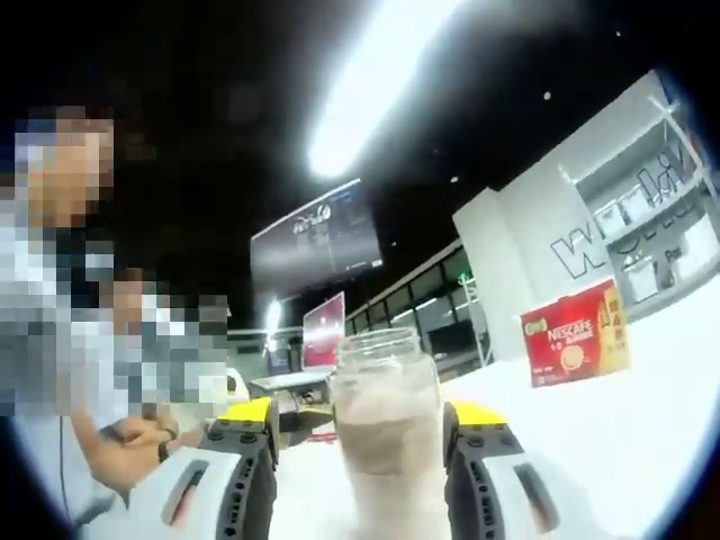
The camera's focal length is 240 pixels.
- What is the Euclidean distance between the point at (541, 279) and the point at (437, 197)?
A) 304 centimetres B) 44 centimetres C) 84 centimetres D) 160 centimetres
- D
- What is the Euclidean distance between the point at (296, 267) and the point at (267, 352)?
A) 477 centimetres B) 310 centimetres C) 735 centimetres D) 202 centimetres
- A
- What is the Euclidean distance between the point at (219, 448) and the point at (276, 264)?
A) 197 centimetres B) 417 centimetres C) 93 centimetres
- C
- the depth at the point at (276, 264)?
A) 50 centimetres B) 167 centimetres C) 92 centimetres
- C
- The point at (437, 197) — depth?
A) 269 centimetres B) 501 centimetres
- A
- what depth is the point at (219, 448) at
A) 5 centimetres B) 4 centimetres C) 2 centimetres D) 3 centimetres
- A
- Which one is farther, camera-wise: the point at (325, 127) or the point at (296, 267)?
A) the point at (325, 127) B) the point at (296, 267)
- A
